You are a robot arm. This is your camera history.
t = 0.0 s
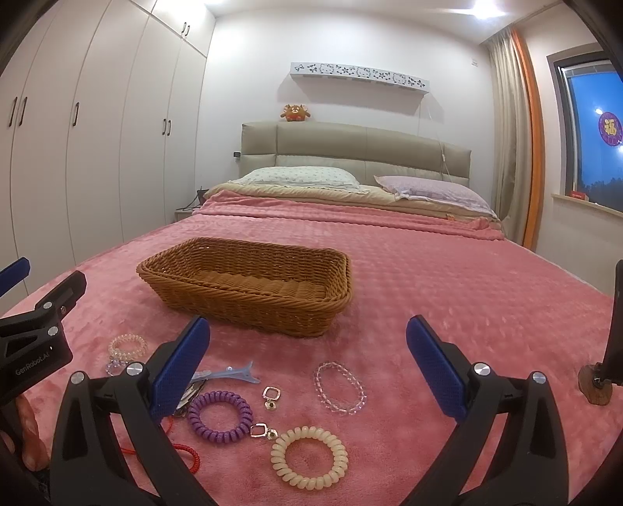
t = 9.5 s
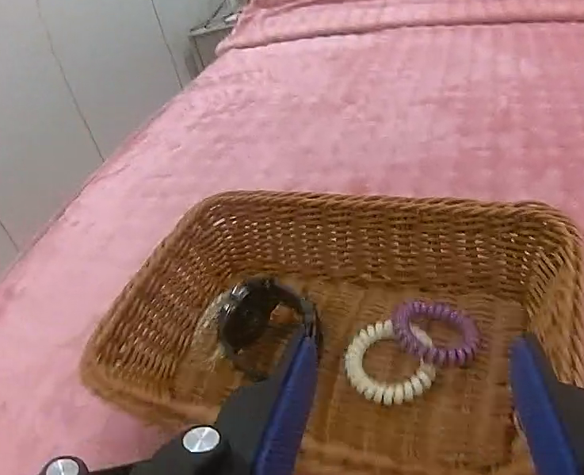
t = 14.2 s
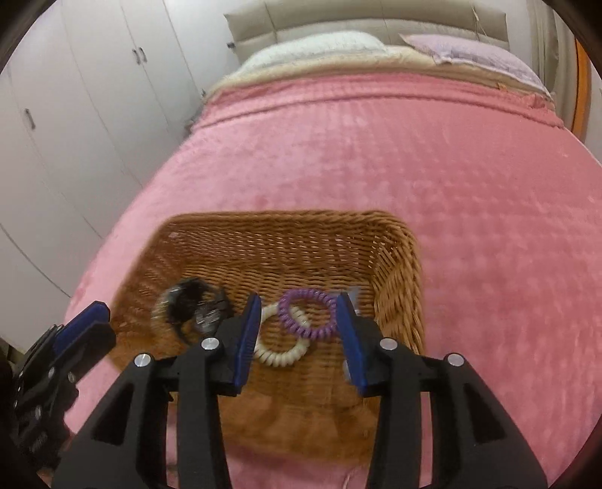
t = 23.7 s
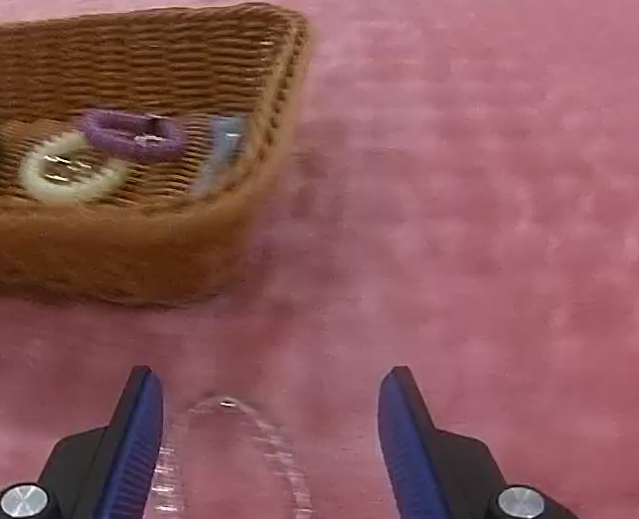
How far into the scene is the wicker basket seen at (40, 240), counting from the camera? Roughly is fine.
About 7 inches.
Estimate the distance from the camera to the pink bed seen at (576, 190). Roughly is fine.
About 11 inches.
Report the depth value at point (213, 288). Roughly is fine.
About 9 inches.
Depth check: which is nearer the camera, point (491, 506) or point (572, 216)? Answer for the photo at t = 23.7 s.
Point (491, 506).
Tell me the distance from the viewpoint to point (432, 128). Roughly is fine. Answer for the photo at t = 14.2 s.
About 16 inches.
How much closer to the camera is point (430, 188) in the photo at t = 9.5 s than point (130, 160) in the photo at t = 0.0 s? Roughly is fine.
27 inches.
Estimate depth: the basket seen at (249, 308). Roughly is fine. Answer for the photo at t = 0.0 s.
About 10 inches.
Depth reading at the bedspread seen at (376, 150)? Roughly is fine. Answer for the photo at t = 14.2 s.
About 15 inches.
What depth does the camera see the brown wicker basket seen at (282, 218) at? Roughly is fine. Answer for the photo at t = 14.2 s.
About 8 inches.
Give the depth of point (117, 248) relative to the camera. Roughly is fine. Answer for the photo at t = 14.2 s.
About 15 inches.
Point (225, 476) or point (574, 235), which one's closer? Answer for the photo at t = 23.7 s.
Point (225, 476).
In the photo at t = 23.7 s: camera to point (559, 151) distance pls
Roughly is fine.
About 12 inches.
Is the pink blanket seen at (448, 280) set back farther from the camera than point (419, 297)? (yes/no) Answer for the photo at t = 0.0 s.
Yes.
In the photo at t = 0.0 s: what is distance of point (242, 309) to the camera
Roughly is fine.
About 10 inches.
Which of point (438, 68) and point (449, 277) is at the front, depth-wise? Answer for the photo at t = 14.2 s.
Point (449, 277).
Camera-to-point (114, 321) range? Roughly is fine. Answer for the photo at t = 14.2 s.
About 7 inches.
